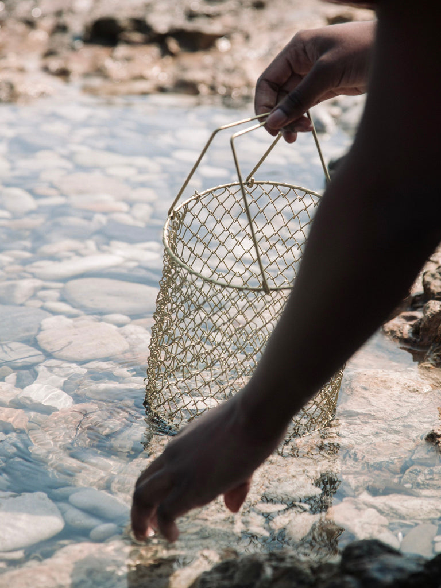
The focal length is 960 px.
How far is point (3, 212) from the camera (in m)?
1.660
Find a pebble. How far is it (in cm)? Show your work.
Location: (75, 267)
Opposite edges: (28, 270), (122, 259)
Size in pixels = √((122 - 28)² + (270 - 259)²) = 95 px
Physical size ≈ 14.7 cm
Distance = focal length × physical size / size in pixels = 960 × 14.7 / 95 = 148.5 cm
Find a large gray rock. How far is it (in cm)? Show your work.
Location: (111, 296)
Opposite edges: (64, 291), (155, 300)
Size in pixels = √((155 - 64)² + (300 - 291)²) = 91 px
Physical size ≈ 13.5 cm
Distance = focal length × physical size / size in pixels = 960 × 13.5 / 91 = 142.4 cm
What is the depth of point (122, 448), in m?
1.064
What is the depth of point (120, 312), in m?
1.359
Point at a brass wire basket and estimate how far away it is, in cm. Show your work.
Location: (226, 291)
Opposite edges: (189, 421), (262, 118)
Size in pixels = √((262 - 189)² + (421 - 118)²) = 312 px
Physical size ≈ 38.8 cm
Distance = focal length × physical size / size in pixels = 960 × 38.8 / 312 = 119.4 cm
